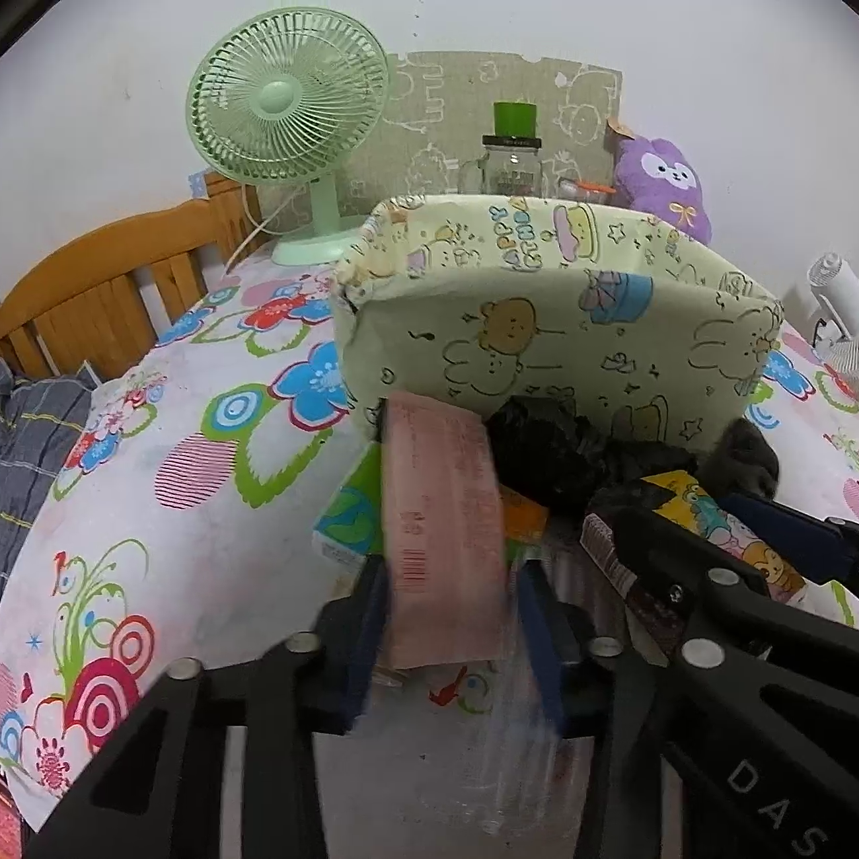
How wide is the pink printed paper packet, so I know how far to open the claw? A rough figure will do.

39mm

Report the depth value at the pink printed paper packet. A rough figure will do.

It's about 125mm away.

